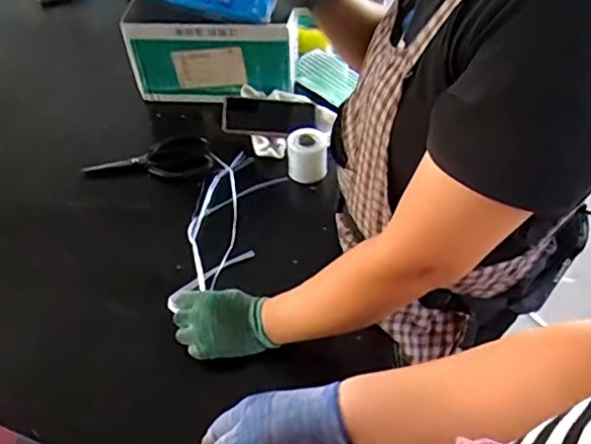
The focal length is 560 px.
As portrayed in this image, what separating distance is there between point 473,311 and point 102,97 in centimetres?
101.7

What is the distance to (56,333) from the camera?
0.71 metres

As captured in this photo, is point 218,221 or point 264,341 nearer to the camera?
point 264,341

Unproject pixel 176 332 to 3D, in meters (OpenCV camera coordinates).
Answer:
(-0.145, 0.135, 0.683)

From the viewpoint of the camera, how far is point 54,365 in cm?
68.1

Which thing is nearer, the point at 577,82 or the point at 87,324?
the point at 577,82

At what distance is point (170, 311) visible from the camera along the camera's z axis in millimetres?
715

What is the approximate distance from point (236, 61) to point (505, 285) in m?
0.55

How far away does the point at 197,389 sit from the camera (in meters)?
0.67

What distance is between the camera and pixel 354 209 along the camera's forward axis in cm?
67.7

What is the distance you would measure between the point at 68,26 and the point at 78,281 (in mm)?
700

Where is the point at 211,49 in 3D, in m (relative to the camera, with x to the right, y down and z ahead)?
(-0.136, -0.277, 0.900)

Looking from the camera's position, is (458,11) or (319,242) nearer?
(458,11)

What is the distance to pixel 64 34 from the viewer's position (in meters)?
1.23

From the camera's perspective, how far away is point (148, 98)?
38.22 inches

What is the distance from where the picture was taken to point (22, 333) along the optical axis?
708 millimetres

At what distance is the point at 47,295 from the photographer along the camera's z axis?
2.457 feet

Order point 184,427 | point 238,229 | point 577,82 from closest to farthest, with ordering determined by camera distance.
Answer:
point 577,82 < point 184,427 < point 238,229

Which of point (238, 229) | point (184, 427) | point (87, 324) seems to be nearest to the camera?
point (184, 427)

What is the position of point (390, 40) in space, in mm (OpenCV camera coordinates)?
(98, -186, 574)

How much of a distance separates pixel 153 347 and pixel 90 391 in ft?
0.28

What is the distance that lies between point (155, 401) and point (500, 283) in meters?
0.42

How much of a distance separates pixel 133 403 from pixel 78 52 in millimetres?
894
